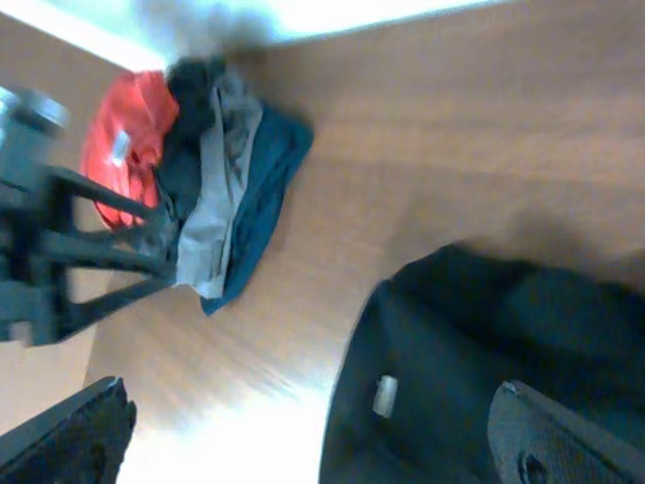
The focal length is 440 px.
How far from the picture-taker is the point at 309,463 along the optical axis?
0.429m

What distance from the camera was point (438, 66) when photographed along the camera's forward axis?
40.0 centimetres

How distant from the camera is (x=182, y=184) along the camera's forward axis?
19.06 inches

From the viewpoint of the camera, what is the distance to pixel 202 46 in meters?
0.688

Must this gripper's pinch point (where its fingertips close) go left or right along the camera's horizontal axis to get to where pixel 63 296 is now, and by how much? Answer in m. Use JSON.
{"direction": "left", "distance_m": 0.144}

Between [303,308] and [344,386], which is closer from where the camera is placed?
[344,386]

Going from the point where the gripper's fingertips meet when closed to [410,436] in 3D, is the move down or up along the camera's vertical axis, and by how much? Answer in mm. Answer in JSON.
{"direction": "down", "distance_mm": 89}

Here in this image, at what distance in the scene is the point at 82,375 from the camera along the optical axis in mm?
887

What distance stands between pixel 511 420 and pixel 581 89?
0.304m

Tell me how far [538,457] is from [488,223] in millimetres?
285

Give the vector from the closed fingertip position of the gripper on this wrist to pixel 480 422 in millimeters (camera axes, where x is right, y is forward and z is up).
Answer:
(90, 148, -65)

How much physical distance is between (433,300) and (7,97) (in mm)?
287

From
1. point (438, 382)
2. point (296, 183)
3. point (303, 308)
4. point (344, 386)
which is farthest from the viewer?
point (296, 183)

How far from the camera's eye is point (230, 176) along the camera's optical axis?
49.5cm

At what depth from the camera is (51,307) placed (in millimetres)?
235

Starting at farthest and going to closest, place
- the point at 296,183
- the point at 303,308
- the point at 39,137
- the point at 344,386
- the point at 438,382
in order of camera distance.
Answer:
1. the point at 296,183
2. the point at 303,308
3. the point at 344,386
4. the point at 438,382
5. the point at 39,137

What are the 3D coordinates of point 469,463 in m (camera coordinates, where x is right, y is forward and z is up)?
(0.082, 0.244, -0.123)

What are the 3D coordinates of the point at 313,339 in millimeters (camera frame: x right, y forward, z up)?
(-9, 452, -101)

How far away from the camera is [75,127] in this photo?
784 mm

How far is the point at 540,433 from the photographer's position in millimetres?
77

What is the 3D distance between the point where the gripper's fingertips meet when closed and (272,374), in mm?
413

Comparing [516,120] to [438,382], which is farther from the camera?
[516,120]

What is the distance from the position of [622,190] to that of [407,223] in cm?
16.2

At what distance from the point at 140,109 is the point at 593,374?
433mm

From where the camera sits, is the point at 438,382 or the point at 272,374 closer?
the point at 438,382

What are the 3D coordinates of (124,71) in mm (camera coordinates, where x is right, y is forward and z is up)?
(-384, 828, 329)

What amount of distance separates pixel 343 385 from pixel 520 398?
27.2 centimetres
